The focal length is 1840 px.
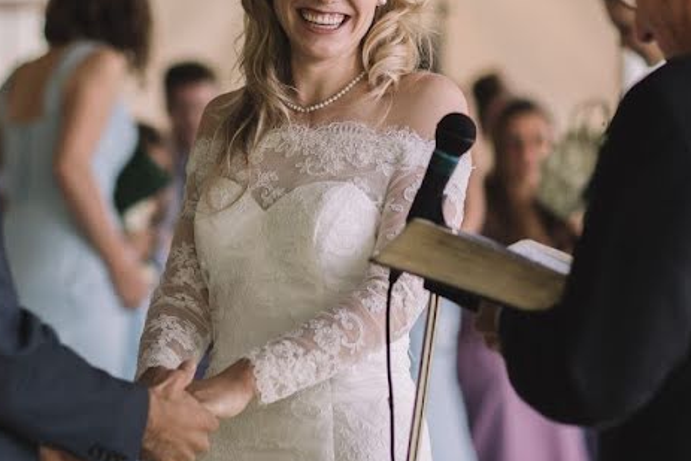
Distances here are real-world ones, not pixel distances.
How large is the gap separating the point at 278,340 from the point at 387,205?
0.32 meters

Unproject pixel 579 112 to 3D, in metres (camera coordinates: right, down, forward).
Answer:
(1.23, -0.62, 9.70)

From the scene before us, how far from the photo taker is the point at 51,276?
18.8 ft

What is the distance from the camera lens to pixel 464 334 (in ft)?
22.4

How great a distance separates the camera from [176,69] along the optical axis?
777 centimetres

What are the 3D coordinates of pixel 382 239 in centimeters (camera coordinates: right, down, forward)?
(7, 2, 339)

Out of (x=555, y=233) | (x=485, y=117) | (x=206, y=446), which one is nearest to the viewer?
(x=206, y=446)

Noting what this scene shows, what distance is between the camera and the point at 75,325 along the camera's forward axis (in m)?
5.72

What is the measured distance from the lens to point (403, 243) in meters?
2.55

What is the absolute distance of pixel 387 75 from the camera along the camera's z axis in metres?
3.55

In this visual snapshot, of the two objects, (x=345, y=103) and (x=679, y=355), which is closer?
(x=679, y=355)

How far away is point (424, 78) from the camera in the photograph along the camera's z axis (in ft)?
11.6

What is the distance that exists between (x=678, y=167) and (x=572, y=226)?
4.54m

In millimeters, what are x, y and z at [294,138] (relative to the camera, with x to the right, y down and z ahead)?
(-97, -176, 3511)

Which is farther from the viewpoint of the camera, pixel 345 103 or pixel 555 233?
pixel 555 233

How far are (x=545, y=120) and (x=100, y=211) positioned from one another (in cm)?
217

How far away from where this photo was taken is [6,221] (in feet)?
19.2

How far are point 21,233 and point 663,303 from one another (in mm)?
3611

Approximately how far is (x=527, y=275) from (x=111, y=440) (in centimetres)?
68

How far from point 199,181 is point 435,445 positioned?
2.35m

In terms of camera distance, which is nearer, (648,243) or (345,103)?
(648,243)

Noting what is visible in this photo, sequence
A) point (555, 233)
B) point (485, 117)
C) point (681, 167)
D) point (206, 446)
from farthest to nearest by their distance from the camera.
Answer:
point (485, 117) → point (555, 233) → point (206, 446) → point (681, 167)

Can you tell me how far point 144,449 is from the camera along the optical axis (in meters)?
2.95
